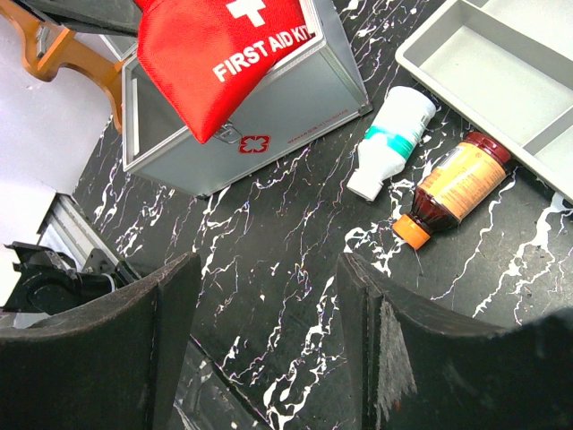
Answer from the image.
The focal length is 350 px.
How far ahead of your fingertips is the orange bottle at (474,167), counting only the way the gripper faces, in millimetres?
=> about 110 millimetres
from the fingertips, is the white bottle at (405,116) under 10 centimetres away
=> no
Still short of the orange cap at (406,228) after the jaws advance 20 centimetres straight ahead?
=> no
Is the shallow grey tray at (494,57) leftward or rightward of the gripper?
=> right
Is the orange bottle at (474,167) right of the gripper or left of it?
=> right
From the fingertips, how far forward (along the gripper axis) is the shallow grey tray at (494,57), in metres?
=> about 0.223 metres
